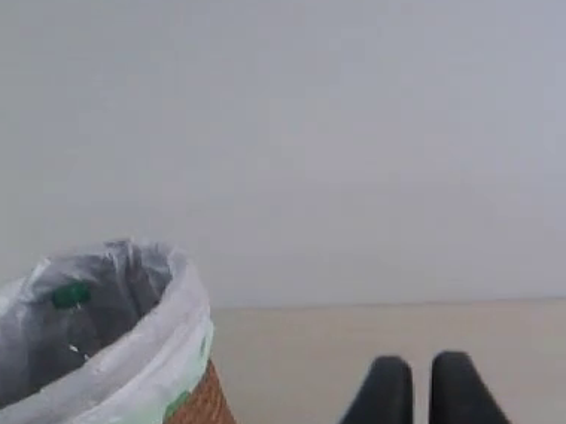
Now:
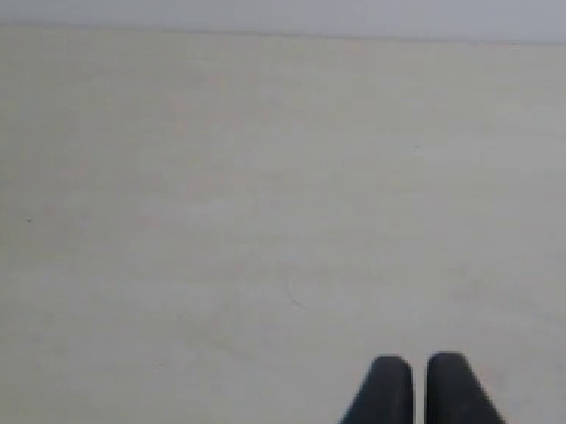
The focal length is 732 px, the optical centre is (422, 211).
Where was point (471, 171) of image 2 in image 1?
out of view
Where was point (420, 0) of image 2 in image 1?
[556, 285]
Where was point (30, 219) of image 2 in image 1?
out of view
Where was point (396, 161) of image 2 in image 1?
out of view
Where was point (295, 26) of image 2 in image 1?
[469, 308]
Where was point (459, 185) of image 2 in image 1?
out of view
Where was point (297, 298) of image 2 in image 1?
out of view
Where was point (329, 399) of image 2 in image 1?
out of view
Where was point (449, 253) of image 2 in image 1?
out of view
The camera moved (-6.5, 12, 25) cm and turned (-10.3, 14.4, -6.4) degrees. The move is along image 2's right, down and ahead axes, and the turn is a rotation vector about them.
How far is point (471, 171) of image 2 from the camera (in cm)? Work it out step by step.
In image 1: out of view, so can't triangulate
Depth by eye ≈ 49.5 cm
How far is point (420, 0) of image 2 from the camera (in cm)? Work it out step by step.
In image 1: (556, 285)
Lens distortion: small
Corrected for the turn = (556, 285) rotated by (10.3, -14.4, 6.4) degrees = (369, 157)
Parallax in y = 157 − 0 = 157 px
Pixels from centre = 157 − 211 = -54 px
Depth = (focal length × move down − pixels from centre × move ahead) / parallax = (732 × 12 − (-54) × 25) / 157 = (8784 − (-1350)) / 157 = 10134 / 157 = 64.5 cm
